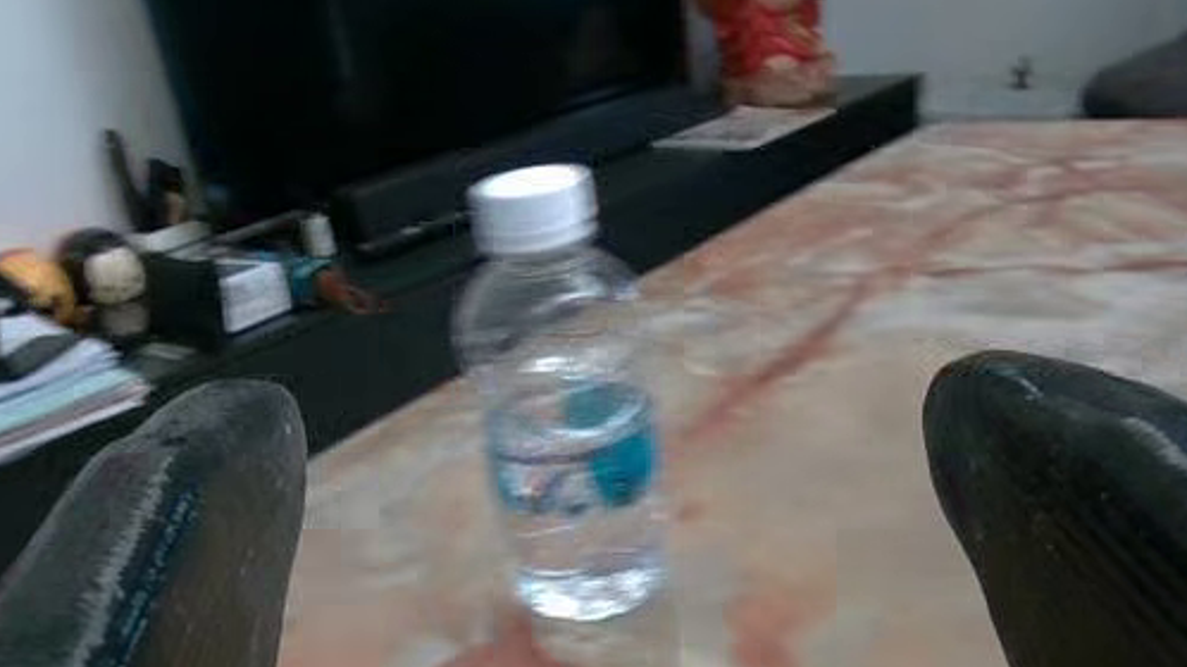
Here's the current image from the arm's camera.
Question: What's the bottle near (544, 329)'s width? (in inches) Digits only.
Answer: 1.8

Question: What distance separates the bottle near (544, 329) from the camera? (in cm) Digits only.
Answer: 26.5

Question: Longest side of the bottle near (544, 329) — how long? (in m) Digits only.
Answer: 0.135

